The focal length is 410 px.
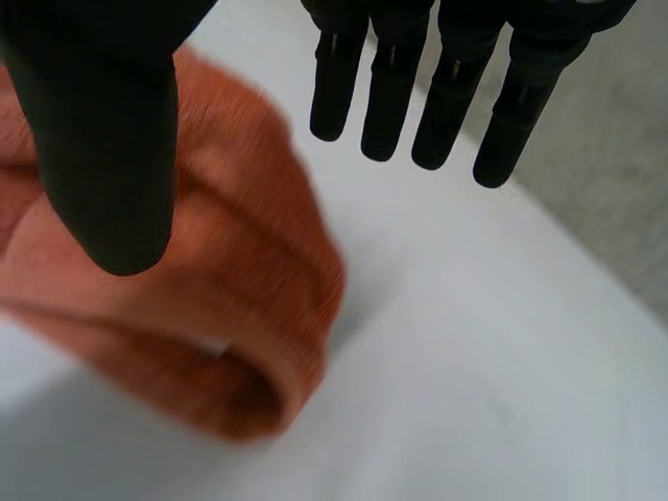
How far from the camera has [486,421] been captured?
0.26 m

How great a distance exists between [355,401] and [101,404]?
125 mm

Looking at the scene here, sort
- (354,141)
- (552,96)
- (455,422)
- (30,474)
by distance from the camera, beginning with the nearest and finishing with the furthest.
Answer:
(30,474) < (455,422) < (354,141) < (552,96)

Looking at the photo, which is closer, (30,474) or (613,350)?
(30,474)

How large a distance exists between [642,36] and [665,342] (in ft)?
1.14

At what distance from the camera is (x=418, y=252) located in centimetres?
33.2

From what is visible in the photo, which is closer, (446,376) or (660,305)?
(446,376)

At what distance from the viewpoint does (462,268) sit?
1.138 ft

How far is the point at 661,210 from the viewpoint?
1.647 feet

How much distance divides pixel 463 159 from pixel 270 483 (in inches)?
16.32

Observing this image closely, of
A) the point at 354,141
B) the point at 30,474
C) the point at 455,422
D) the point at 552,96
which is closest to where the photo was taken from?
the point at 30,474

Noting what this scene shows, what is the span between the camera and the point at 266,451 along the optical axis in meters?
0.19

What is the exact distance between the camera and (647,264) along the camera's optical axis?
0.53m

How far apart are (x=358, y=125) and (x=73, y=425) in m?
0.34

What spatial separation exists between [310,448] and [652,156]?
533mm

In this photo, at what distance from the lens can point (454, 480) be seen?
0.737ft

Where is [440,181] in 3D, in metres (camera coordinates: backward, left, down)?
(-0.425, -0.114, -0.068)

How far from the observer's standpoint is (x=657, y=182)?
49.4cm

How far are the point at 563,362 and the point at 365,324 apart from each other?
0.20 m

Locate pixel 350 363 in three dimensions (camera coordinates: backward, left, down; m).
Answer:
(-0.239, -0.012, 0.068)

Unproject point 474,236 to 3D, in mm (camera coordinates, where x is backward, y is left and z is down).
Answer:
(-392, -137, -10)

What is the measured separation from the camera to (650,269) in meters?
0.53

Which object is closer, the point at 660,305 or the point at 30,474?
the point at 30,474
